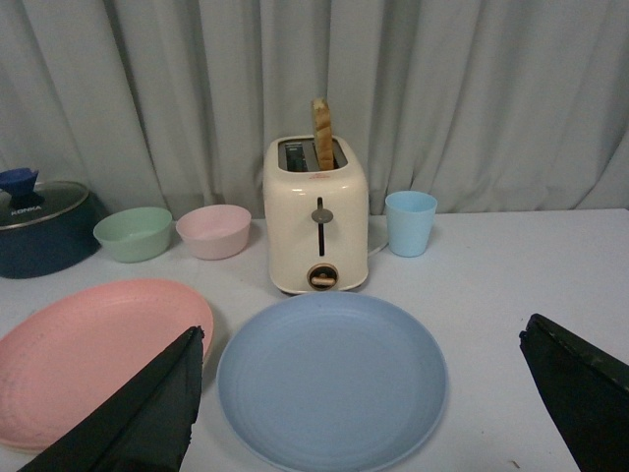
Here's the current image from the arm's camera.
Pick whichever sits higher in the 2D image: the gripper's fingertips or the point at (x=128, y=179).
the point at (x=128, y=179)
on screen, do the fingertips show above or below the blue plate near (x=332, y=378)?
above
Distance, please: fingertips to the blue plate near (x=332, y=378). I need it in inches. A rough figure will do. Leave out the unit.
13
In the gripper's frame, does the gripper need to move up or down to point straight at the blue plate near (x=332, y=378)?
down
